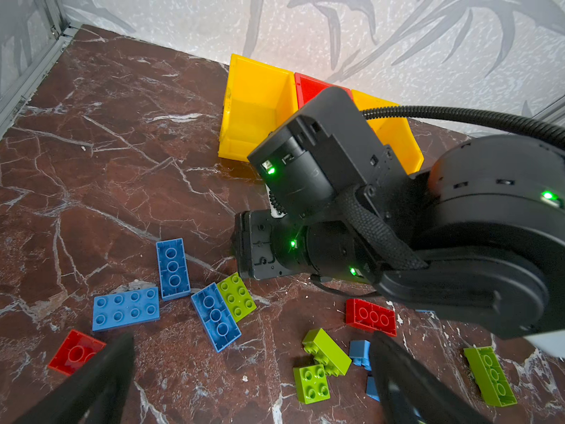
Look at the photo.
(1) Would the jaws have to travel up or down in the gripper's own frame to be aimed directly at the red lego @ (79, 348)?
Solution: In the tool frame, pointing straight at the red lego @ (79, 348) requires the gripper to move down.
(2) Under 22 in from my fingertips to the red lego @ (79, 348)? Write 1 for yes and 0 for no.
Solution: 1
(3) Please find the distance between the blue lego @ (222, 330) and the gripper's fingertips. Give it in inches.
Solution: Close to 7.8 in.
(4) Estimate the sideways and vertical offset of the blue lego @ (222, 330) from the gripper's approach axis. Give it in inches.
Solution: The gripper should go 1.2 in to the left and 5.9 in down.
